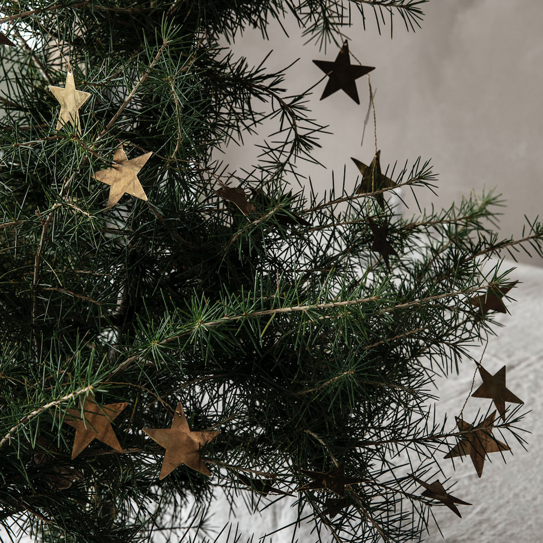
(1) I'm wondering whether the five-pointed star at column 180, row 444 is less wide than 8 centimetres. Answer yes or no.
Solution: Yes.
